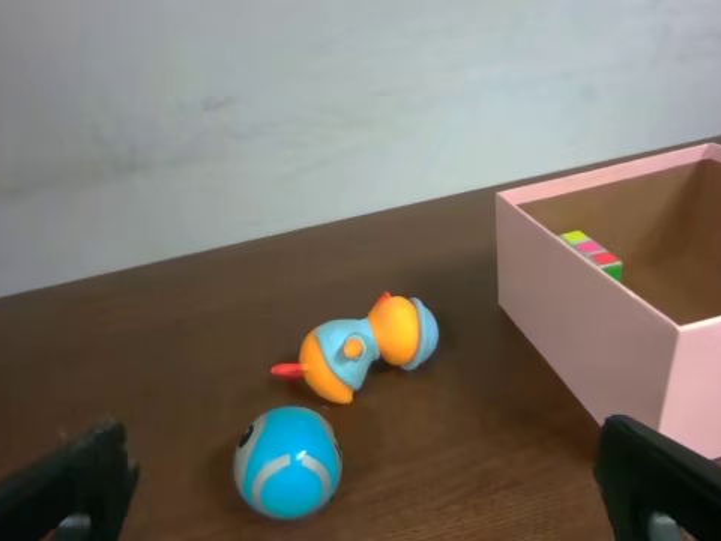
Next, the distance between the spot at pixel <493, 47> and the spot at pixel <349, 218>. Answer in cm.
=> Around 26.8 centimeters
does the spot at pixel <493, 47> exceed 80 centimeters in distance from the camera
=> No
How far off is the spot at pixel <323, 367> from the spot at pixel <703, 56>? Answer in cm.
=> Around 64.8 centimeters
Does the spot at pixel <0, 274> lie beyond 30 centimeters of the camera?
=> Yes
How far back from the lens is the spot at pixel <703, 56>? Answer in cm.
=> Around 61.8 centimeters
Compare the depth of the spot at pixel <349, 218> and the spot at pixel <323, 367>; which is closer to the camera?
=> The spot at pixel <323, 367>
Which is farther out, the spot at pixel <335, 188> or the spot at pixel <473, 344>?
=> The spot at pixel <335, 188>
